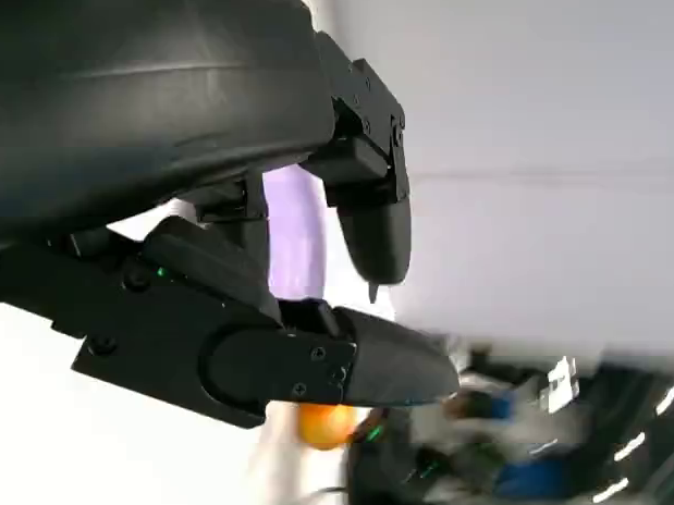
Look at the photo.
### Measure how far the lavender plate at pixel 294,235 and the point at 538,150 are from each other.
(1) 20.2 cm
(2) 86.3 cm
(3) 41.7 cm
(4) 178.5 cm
3

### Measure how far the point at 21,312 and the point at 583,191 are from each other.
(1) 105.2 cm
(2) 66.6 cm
2

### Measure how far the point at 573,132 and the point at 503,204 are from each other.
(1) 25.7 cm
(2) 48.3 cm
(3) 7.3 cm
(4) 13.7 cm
4

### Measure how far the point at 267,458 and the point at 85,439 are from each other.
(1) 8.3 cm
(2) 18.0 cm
2

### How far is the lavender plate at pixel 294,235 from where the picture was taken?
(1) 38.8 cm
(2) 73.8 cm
1

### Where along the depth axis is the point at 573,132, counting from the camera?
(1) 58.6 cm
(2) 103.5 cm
1

